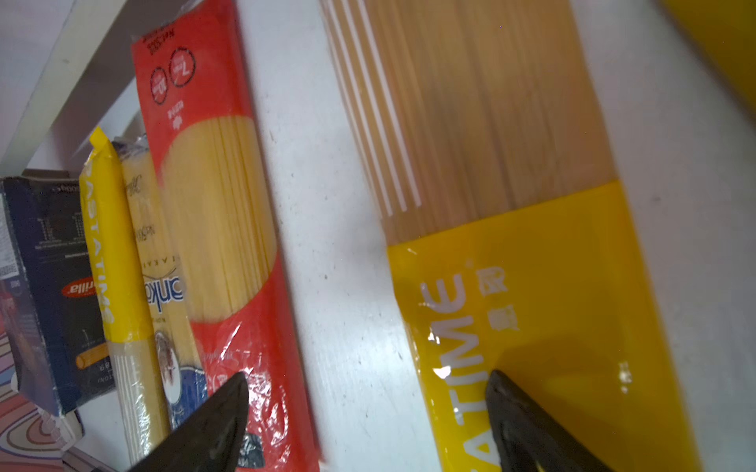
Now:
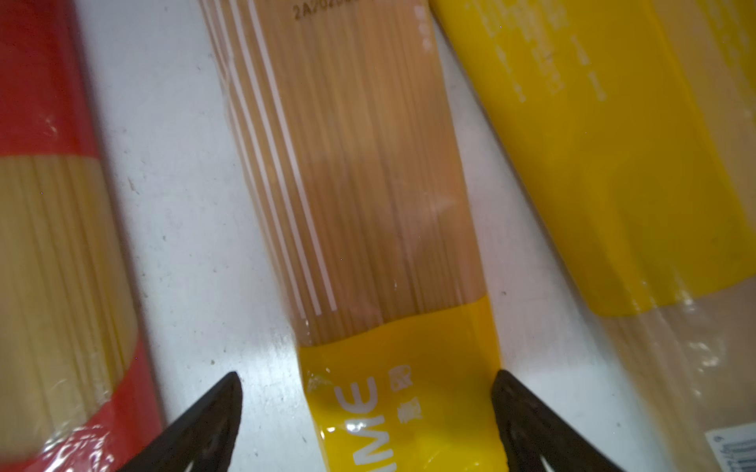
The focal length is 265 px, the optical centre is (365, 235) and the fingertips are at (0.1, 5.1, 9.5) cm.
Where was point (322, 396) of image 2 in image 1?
[408, 292]
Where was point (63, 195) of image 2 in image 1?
[234, 145]
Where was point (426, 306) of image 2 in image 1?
[524, 198]
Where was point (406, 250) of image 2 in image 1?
[498, 138]
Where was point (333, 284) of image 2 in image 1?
[417, 179]
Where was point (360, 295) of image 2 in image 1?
[442, 190]
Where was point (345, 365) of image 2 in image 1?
[430, 262]
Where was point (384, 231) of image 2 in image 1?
[471, 121]
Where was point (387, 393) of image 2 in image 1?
[475, 295]
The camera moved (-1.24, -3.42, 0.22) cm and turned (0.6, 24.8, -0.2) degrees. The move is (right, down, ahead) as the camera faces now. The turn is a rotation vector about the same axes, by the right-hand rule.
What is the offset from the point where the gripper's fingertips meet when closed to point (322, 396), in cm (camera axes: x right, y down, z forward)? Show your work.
Match in image 1: (408, 292)
Lens distortion: small, but non-square pixels can throw off triangulation
Estimated depth ≈ 9.9 cm
Right of the camera ≈ -1.6 cm
Down from the camera ≈ 5.6 cm
From the fingertips = (right, down, depth) − fingertips = (-1.6, 5.6, 9.9) − (0.1, 5.1, 9.5) = (-1.7, 0.5, 0.4) cm
Would closing now pinch that exact spot? yes
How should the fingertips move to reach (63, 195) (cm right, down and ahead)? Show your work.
Match in image 1: (234, 145)
Lens distortion: small
With the camera's turn undone = (234, 145) rotated by (-0.6, -24.8, 0.2) degrees = (38, 110)
Parallax in y = 110 − 195 = -85 px
Pixels from centre = 110 − 235 = -125 px
Depth = (focal length × move down − pixels from centre × move ahead) ÷ parallax = (265 × (-3.42) − (-125) × 0.22) ÷ (-85) = (-906.3 − (-27.5)) ÷ (-85) = -878.8 ÷ (-85) = 10.3 cm
Right of the camera = (x − centre x) × depth ÷ focal length = (63 − 365) × 10.3 ÷ 265 = -11.7 cm
Down from the camera = (y − centre y) × depth ÷ focal length = (195 − 235) × 10.3 ÷ 265 = -1.6 cm
From the fingertips = (right, down, depth) − fingertips = (-11.7, -1.6, 10.3) − (0.1, 5.1, 9.5) = (-11.8, -6.7, 0.8) cm
Would closing now pinch that exact spot? no
